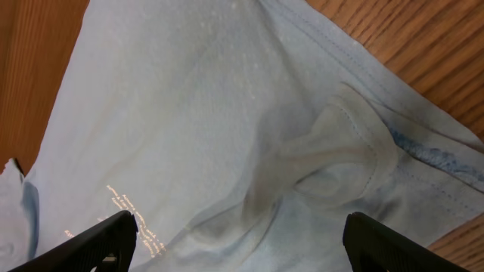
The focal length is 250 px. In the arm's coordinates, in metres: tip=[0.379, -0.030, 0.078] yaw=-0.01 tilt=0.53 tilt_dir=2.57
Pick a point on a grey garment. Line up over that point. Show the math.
Grey garment: pixel (200, 87)
Where the gripper would land: (295, 167)
Error right in the image ≈ -0.080 m
Error up in the image ≈ 0.056 m
Image right, in the arm's axes = (cos(yaw), sin(yaw)) = (cos(-0.01), sin(-0.01)) = (1.000, -0.010)
Image up, in the arm's axes = (-sin(yaw), cos(yaw)) = (0.010, 1.000)
Move = error right × image right + error up × image up = -0.080 × (1.000, -0.010) + 0.056 × (0.010, 1.000) = (-0.079, 0.057) m
Target = tip + move = (0.379, -0.030) + (-0.079, 0.057) = (0.300, 0.027) m
Distance to move = √((-0.079)² + 0.057²) = 0.097 m
Already lined up (within 0.02 m)? 0.097 ≥ 0.02, so no
